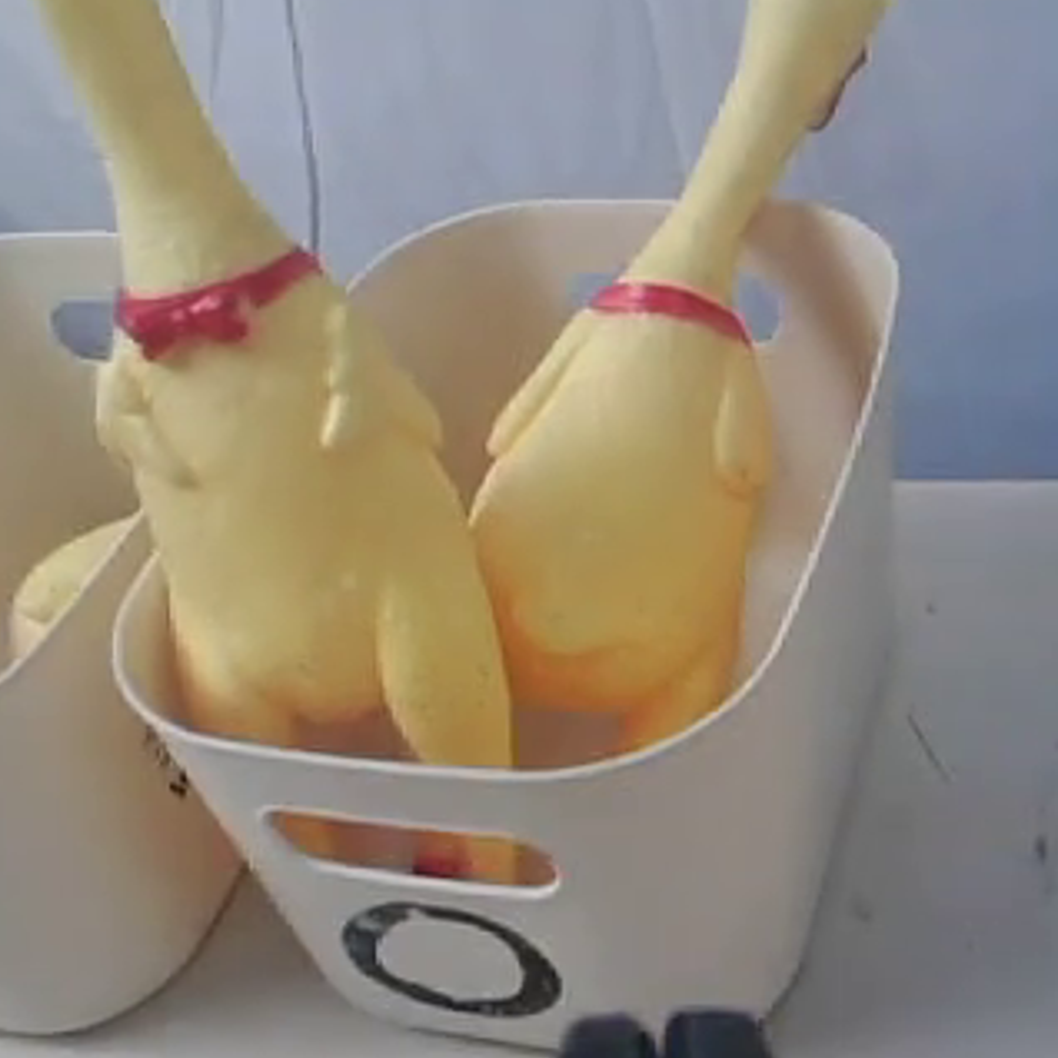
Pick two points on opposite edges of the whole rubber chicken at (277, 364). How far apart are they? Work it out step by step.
Actual span ≈ 7.0 cm
Edge pixels: (98, 416), (377, 336)
Apparent span = √((377 − 98)² + (416 − 336)²) = 290 px
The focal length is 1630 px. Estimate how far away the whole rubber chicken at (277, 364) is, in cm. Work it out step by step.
Depth = focal length × actual span / apparent span = 1630 × 7.0 / 290 = 39.3 cm
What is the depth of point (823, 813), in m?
0.474
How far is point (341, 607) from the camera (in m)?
0.408
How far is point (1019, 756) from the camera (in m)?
0.526
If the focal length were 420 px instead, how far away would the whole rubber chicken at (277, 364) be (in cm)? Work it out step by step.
Depth = focal length × actual span / apparent span = 420 × 7.0 / 290 = 10.1 cm
